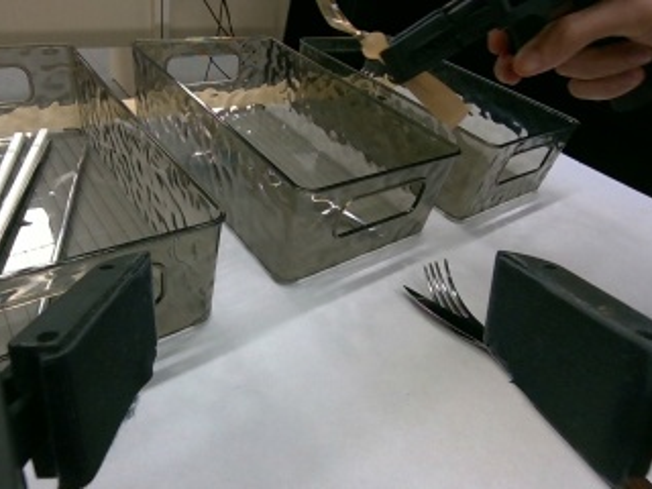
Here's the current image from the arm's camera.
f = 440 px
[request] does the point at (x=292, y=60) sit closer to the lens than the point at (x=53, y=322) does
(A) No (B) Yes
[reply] A
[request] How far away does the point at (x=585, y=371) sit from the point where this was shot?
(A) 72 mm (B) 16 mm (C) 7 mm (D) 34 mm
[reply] A
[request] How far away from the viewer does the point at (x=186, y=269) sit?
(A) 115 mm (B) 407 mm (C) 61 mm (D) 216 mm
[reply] D
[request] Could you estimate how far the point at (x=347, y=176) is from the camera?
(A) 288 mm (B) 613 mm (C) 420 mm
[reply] C
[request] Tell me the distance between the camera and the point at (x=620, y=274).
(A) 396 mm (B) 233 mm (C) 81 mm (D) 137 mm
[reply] A
